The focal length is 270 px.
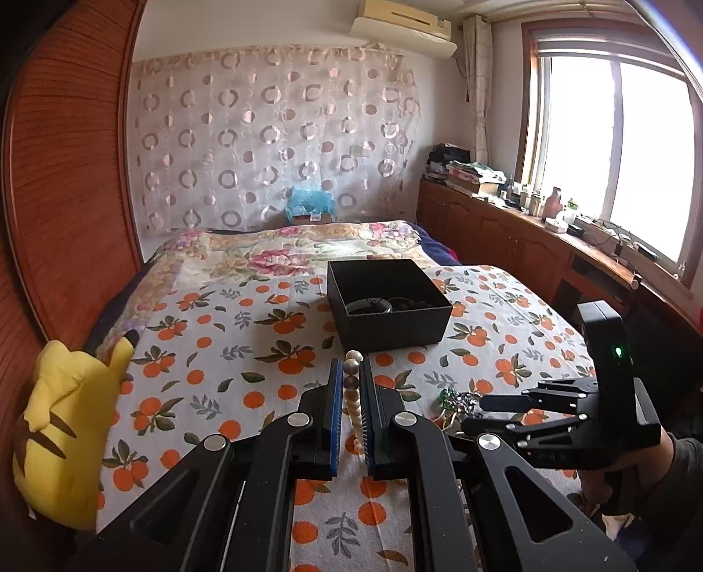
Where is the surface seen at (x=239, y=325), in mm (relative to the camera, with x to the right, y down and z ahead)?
(-146, 34, 331)

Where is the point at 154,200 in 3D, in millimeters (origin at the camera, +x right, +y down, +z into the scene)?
(-1524, -766, 1591)

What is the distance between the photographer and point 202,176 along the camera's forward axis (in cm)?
165.1

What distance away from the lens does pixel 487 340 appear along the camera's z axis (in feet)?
1.112

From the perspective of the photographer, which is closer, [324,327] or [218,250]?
[324,327]

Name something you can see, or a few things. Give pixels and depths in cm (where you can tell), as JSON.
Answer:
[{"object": "floral quilt", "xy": [286, 251], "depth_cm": 123.7}, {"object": "black open box", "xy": [387, 304]}, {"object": "wooden wall panel", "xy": [57, 176]}, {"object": "white pearl necklace", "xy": [354, 405]}, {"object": "yellow plush toy", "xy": [66, 423]}, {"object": "wooden cabinet ledge", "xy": [549, 238], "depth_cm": 113.0}]

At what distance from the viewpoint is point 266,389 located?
0.833 ft

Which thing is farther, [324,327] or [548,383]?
[324,327]

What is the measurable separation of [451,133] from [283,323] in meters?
2.477

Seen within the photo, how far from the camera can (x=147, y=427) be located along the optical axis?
186 mm

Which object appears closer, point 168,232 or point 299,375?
point 299,375

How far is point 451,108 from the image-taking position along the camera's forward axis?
6.139 ft

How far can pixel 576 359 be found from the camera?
1.002 feet

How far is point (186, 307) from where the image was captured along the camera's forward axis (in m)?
0.351

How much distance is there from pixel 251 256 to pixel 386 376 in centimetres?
107.0

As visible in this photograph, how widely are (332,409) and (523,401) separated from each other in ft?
0.716

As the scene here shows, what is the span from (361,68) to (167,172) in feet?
5.511

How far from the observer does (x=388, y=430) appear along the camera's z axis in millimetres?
76
